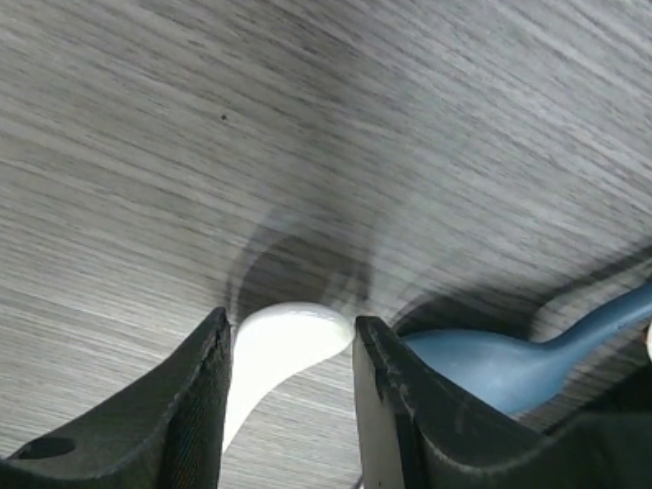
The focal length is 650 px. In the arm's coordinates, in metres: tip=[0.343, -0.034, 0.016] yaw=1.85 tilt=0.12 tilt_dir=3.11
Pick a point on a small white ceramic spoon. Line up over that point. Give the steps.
Small white ceramic spoon: at (285, 338)
Going straight down, the gripper lands at: (296, 323)
Offset right in the image ≈ -0.002 m
Offset up in the image ≈ -0.003 m
Image right, in the arm's axes = (cos(yaw), sin(yaw)) = (cos(1.85), sin(1.85)) = (-0.276, 0.961)
Image up, in the arm's axes = (-sin(yaw), cos(yaw)) = (-0.961, -0.276)
Move = offset right × image right + offset up × image up = -0.002 × (-0.276, 0.961) + (-0.003) × (-0.961, -0.276) = (0.003, -0.001) m
Target = tip + move = (0.343, -0.034) + (0.003, -0.001) = (0.346, -0.035) m
Length of the move = √(0.003² + (-0.001)²) = 0.003 m
Lined up before moving (within 0.02 m)? 0.003 < 0.02, so yes
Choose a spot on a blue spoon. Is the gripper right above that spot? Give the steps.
Blue spoon: at (512, 372)
Going straight down, the gripper lands at: (296, 323)
Offset right in the image ≈ 0.049 m
Offset up in the image ≈ -0.006 m
Image right, in the arm's axes = (cos(yaw), sin(yaw)) = (cos(1.85), sin(1.85)) = (-0.276, 0.961)
Image up, in the arm's axes = (-sin(yaw), cos(yaw)) = (-0.961, -0.276)
Move = offset right × image right + offset up × image up = 0.049 × (-0.276, 0.961) + (-0.006) × (-0.961, -0.276) = (-0.008, 0.049) m
Target = tip + move = (0.343, -0.034) + (-0.008, 0.049) = (0.335, 0.015) m
Length of the move = √((-0.008)² + 0.049²) = 0.050 m
Lined up (within 0.02 m)? 0.050 ≥ 0.02, so no
